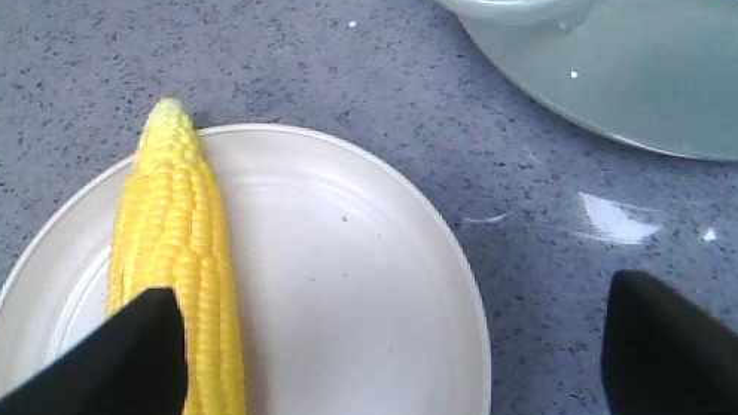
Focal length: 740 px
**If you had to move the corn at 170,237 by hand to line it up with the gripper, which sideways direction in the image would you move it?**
Right.

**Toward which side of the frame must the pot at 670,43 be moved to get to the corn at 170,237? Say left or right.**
Left.

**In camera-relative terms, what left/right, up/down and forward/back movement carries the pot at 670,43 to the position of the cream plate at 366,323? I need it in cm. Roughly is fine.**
10 cm left, then 10 cm down, then 7 cm forward.

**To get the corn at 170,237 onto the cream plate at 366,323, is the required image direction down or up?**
Down.

